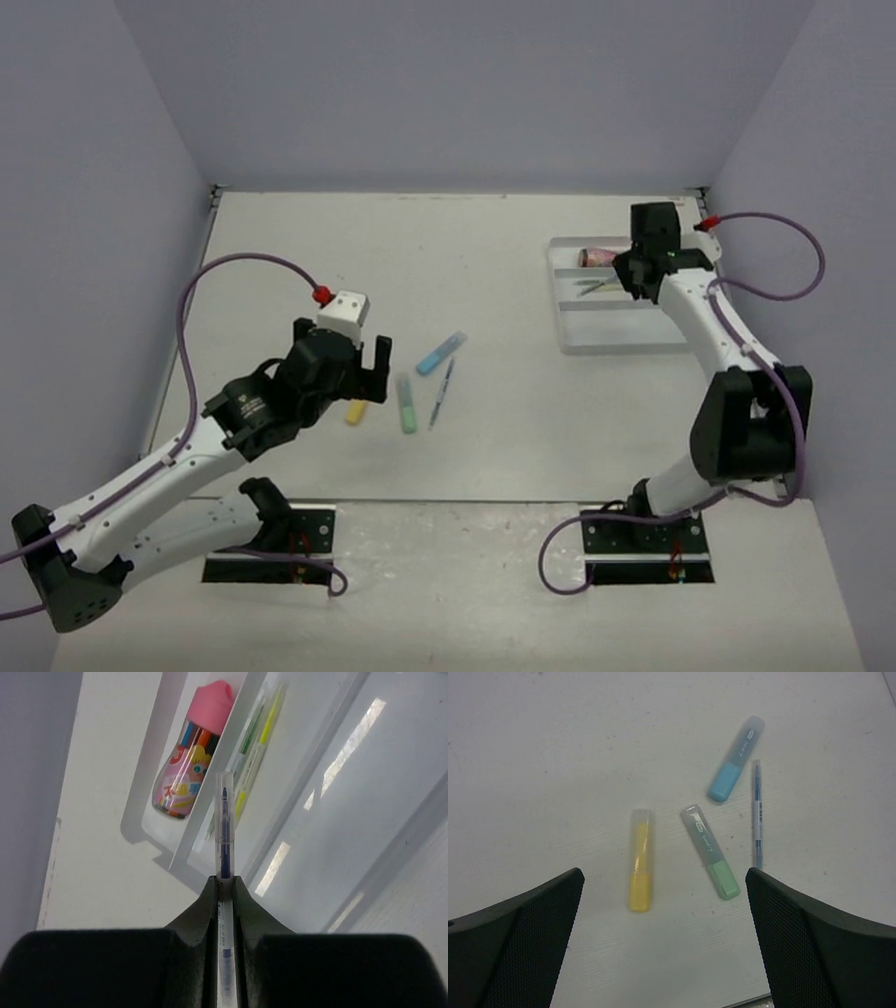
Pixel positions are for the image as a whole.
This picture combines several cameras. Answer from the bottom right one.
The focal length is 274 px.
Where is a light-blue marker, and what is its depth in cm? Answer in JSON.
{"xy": [735, 759], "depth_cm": 32.5}
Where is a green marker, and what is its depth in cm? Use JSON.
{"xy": [710, 852], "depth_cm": 31.6}
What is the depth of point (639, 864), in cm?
31.4
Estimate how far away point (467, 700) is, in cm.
33.6
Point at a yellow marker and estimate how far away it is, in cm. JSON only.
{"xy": [641, 859], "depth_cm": 31.5}
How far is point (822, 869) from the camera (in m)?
0.330
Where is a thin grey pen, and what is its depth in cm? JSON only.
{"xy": [756, 812], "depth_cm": 33.5}
